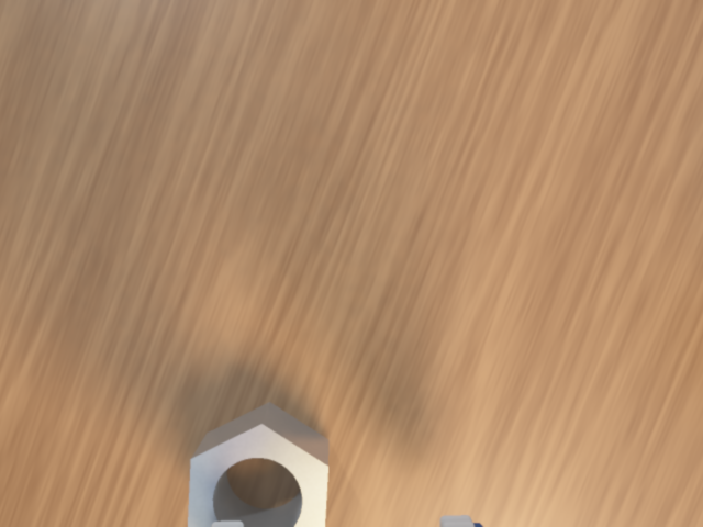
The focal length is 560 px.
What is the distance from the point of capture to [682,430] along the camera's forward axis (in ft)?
0.493

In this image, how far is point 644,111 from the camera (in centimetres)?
14.5

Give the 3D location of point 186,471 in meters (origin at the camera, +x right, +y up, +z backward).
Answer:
(-0.044, -0.055, -0.146)

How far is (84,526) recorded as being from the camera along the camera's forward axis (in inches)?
5.74

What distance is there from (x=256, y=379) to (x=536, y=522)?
8.4cm

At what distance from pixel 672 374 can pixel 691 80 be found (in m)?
0.076

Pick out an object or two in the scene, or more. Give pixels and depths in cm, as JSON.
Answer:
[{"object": "nut", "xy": [259, 440], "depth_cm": 12.9}]

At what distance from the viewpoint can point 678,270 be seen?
148 mm

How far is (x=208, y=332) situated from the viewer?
5.67 inches

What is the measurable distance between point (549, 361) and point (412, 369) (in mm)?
36

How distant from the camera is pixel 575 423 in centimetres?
14.9

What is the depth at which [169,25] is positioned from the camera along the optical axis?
139 millimetres

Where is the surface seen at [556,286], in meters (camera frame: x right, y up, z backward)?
(0.053, -0.006, -0.147)

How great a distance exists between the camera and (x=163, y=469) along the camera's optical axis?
0.146 meters

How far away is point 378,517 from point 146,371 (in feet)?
0.237
